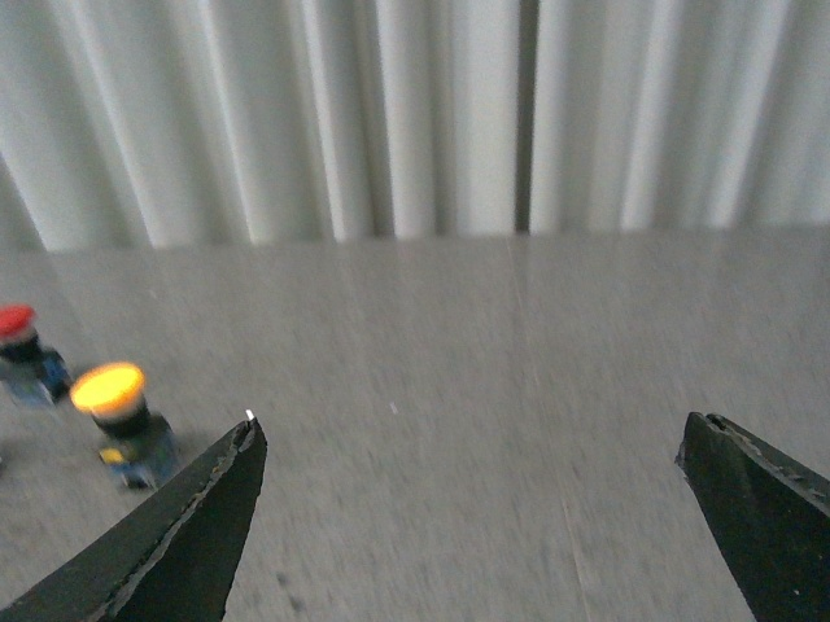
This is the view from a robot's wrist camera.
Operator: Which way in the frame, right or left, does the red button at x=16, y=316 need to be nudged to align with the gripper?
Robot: Right.
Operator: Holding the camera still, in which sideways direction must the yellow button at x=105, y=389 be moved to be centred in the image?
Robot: Right.
